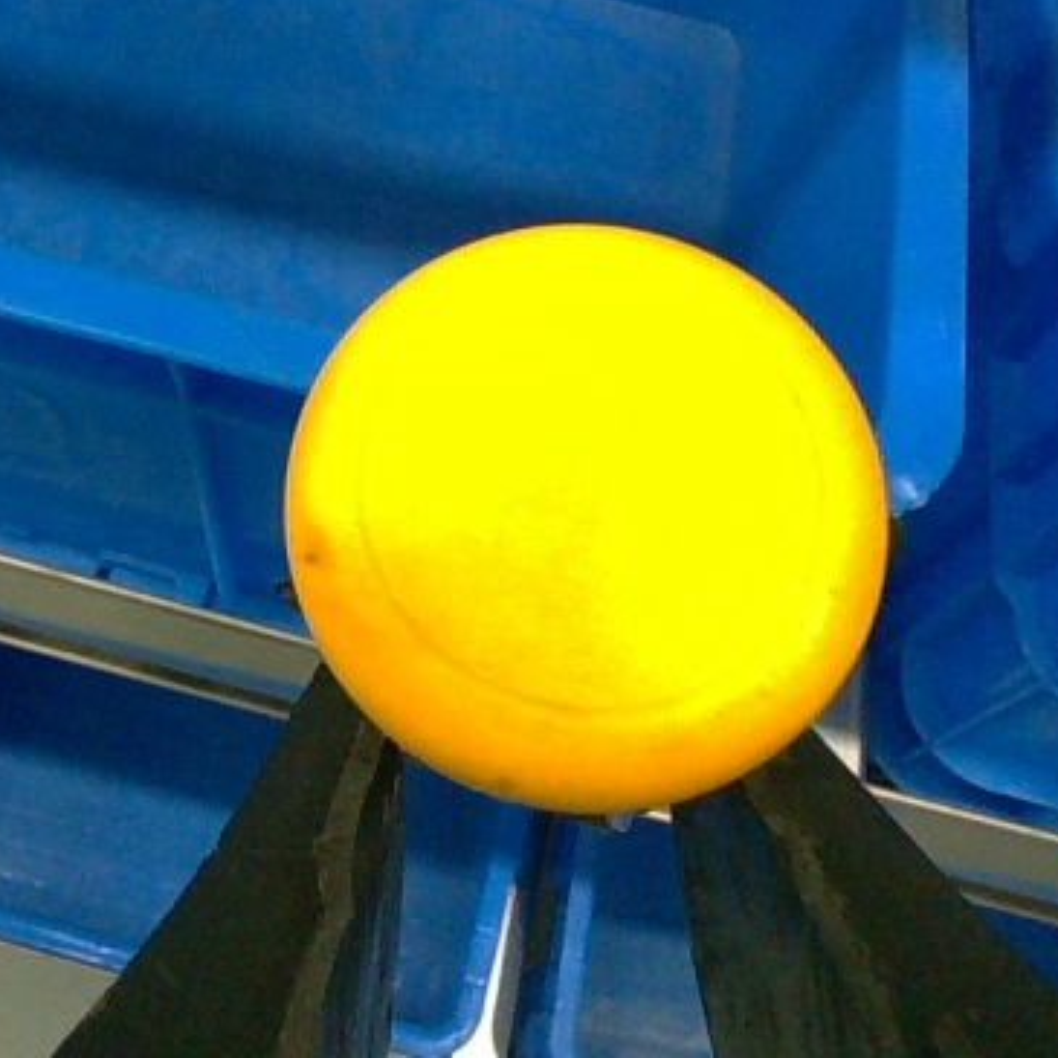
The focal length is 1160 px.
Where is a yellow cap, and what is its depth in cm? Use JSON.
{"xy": [589, 520], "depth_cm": 7.0}
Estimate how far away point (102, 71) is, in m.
0.461
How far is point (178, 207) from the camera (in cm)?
43.2
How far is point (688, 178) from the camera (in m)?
0.453
